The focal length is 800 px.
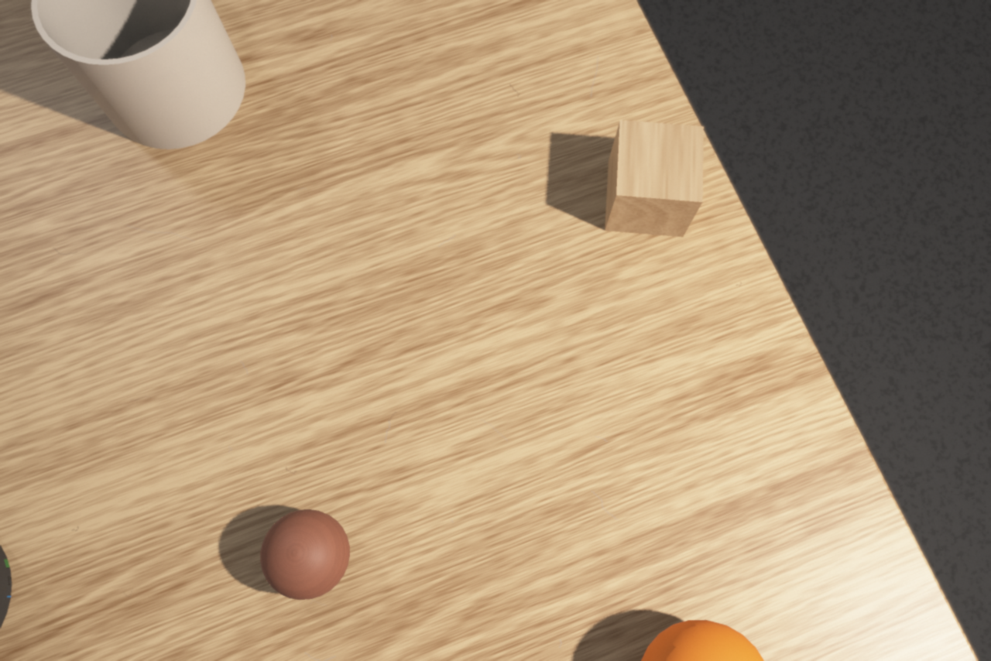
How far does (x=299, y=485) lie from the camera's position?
418 millimetres

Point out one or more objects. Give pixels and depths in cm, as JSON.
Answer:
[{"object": "ball", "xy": [305, 554], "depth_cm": 36.8}]

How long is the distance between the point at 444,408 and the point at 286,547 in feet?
0.36

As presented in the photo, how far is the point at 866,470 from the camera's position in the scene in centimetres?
42.2

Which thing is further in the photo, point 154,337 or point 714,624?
point 154,337

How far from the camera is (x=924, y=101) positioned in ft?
4.40

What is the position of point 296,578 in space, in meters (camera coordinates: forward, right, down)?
(0.367, -0.091, 0.114)

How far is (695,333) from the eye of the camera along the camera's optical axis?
444mm

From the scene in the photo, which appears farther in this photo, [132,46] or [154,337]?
[132,46]

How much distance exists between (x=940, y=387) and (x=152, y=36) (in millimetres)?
1154

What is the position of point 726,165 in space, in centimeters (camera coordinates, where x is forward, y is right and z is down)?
(130.3, 37.7, -26.9)

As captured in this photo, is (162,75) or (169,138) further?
(169,138)

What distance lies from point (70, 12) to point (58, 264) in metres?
0.14

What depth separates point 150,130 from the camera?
0.46 metres

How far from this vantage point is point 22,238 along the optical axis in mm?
459

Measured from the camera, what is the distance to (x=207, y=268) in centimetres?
45.4

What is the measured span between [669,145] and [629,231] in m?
0.06

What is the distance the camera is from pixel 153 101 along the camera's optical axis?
43.1cm
